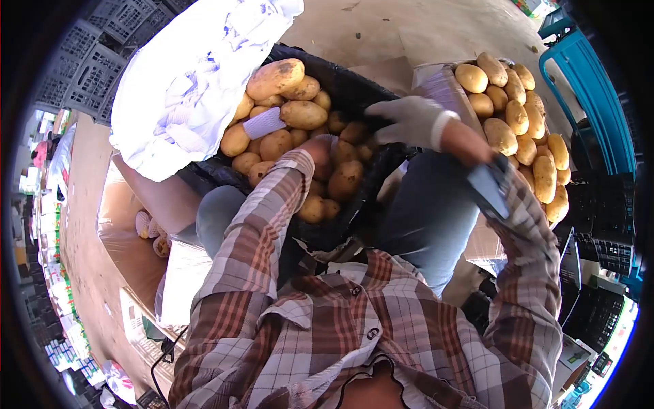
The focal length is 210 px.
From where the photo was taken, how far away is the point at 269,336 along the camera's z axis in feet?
0.574

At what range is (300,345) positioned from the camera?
16.6 cm

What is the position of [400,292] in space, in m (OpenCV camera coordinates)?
(0.090, 0.097, 0.247)

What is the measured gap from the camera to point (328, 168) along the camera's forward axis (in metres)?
0.503

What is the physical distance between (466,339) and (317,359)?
150 mm

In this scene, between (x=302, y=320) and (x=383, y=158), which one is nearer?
(x=302, y=320)

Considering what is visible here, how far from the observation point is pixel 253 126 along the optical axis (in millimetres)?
442

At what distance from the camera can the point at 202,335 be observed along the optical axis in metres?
0.151

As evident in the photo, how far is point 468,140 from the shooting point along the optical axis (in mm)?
193

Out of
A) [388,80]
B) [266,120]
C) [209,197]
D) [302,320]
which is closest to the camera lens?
[302,320]

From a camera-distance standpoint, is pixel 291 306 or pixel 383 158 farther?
pixel 383 158

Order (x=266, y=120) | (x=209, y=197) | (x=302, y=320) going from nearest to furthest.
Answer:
(x=302, y=320), (x=209, y=197), (x=266, y=120)

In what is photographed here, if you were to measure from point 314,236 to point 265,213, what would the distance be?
0.477 ft

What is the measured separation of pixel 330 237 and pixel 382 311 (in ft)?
0.641

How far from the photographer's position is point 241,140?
457 mm

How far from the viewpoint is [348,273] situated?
305 mm

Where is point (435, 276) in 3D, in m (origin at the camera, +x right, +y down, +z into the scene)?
(0.192, 0.108, 0.336)

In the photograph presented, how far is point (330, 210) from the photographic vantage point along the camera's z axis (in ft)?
1.468

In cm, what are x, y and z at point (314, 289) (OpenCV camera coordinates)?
(-2.3, 10.8, 29.9)

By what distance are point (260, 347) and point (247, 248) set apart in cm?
11.4

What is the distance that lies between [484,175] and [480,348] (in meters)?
0.179

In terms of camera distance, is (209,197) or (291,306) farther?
(209,197)

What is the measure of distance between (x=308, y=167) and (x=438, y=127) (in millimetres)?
219
